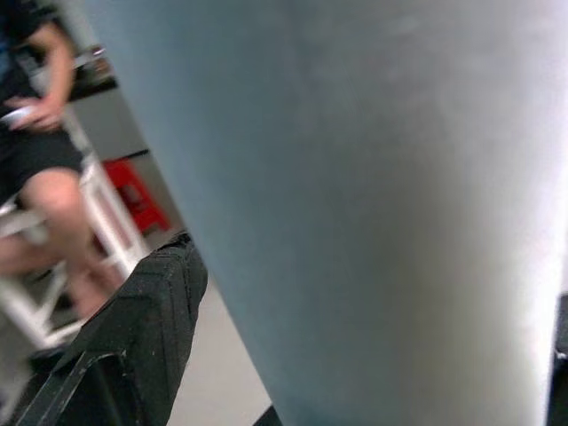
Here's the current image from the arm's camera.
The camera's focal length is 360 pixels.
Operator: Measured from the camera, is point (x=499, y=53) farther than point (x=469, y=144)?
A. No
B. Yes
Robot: B.
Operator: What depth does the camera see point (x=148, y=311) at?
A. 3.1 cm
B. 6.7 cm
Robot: B.
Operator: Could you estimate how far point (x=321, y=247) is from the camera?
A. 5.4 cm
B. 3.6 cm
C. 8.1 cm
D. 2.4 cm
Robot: B.
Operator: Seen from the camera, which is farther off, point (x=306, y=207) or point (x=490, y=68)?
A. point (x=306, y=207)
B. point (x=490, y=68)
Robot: B.
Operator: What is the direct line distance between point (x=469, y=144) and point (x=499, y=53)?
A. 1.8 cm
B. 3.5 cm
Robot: B.
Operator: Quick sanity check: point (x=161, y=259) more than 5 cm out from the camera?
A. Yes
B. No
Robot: A.
